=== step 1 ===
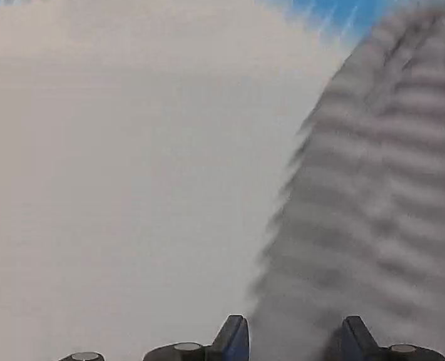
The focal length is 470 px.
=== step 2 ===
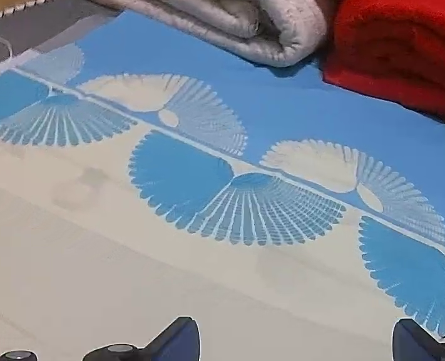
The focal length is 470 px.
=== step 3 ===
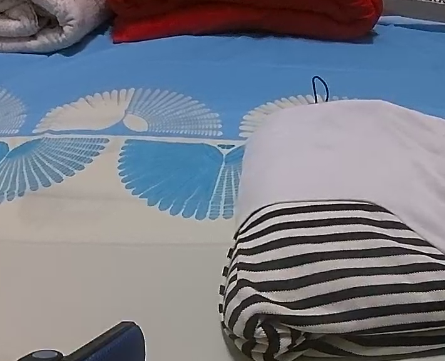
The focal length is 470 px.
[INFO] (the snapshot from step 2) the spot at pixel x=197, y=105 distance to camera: 0.719 meters
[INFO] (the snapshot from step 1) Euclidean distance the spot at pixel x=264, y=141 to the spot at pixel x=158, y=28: 0.104 meters
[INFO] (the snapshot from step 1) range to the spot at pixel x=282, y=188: 0.234 meters
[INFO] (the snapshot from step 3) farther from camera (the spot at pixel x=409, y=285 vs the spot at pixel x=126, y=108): the spot at pixel x=126, y=108
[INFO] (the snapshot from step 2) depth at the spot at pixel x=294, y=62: 0.898 meters
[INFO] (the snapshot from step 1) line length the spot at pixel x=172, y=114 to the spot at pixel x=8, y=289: 0.125 meters
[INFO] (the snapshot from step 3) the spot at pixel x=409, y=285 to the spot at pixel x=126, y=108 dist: 0.504 meters
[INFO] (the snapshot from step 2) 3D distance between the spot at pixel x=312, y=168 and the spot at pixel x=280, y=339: 0.295 meters
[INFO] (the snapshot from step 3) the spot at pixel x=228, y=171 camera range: 0.551 meters
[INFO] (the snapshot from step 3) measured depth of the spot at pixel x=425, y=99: 0.717 meters
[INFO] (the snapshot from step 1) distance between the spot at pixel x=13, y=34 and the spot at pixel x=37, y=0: 0.032 meters
